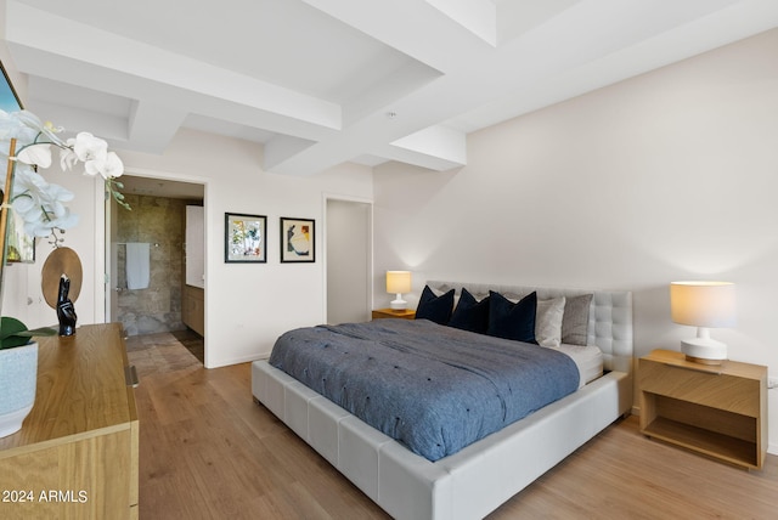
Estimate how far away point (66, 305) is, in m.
2.012
